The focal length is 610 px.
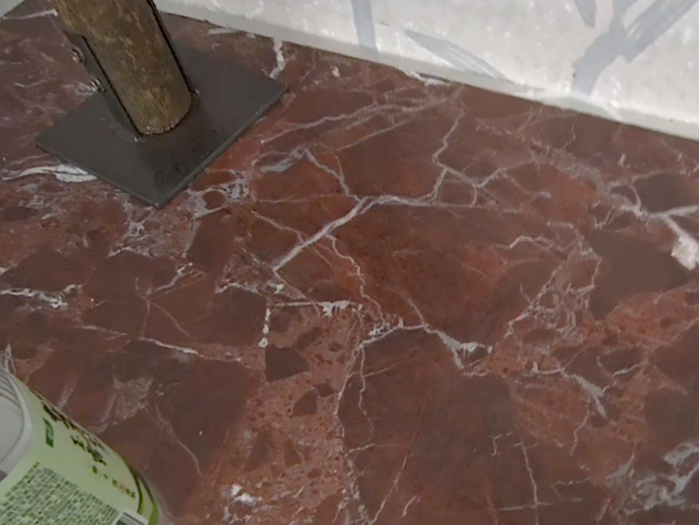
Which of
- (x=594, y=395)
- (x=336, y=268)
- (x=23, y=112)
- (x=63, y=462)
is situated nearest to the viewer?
(x=63, y=462)

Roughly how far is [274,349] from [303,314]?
28 mm

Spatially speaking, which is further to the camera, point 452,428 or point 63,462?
point 452,428

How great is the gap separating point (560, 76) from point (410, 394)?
29.5cm

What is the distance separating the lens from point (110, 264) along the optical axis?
18.69 inches

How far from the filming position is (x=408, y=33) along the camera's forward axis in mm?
567

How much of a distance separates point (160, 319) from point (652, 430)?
31.3 cm

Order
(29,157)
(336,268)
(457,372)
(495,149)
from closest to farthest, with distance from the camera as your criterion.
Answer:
(457,372) → (336,268) → (495,149) → (29,157)

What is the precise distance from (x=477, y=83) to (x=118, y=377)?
0.340 m

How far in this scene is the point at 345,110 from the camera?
523mm

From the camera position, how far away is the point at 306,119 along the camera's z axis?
1.728 feet

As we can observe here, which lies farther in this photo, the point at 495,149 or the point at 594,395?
the point at 495,149

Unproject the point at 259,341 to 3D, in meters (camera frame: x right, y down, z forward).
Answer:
(-0.052, 0.048, 0.403)

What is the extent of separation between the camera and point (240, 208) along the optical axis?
48.0 centimetres

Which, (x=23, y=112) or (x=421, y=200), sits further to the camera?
(x=23, y=112)

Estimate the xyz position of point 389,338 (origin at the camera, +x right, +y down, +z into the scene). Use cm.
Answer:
(2.6, 4.4, 38.0)

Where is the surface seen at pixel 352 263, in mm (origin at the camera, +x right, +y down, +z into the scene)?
(5, 2, 424)

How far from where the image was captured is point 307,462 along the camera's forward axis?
344 millimetres

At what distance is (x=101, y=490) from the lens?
28.3cm

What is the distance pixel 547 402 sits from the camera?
0.327m

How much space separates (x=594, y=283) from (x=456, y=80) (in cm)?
23.3

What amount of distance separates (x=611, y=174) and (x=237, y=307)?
270mm

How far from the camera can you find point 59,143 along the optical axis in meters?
0.566
